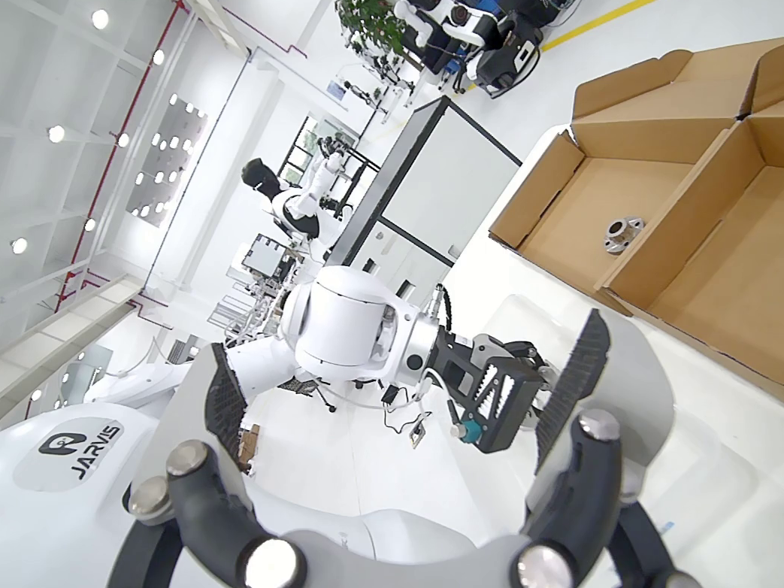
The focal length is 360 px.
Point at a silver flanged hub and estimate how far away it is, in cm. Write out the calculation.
Pixel: (619, 234)
Edges: (606, 249), (634, 217)
Apparent size = sqrt((634 - 606)**2 + (249 - 217)**2) = 43 px
True size ~ 5.4 cm
Distance from the camera = focal length * true size / apparent size = 360 * 5.4 / 43 = 45.2 cm
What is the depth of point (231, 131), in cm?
428.2
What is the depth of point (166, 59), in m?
4.068
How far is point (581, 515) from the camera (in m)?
0.062
